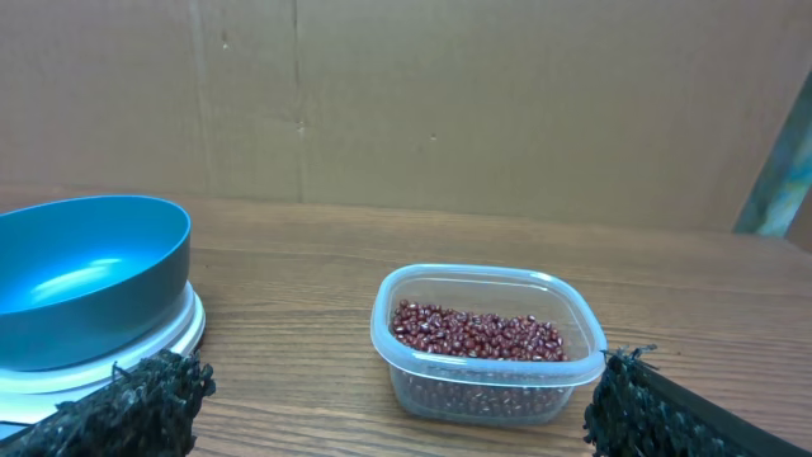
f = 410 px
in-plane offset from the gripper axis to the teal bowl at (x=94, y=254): left by 277 mm, down by 103 mm
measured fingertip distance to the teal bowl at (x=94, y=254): 386 mm
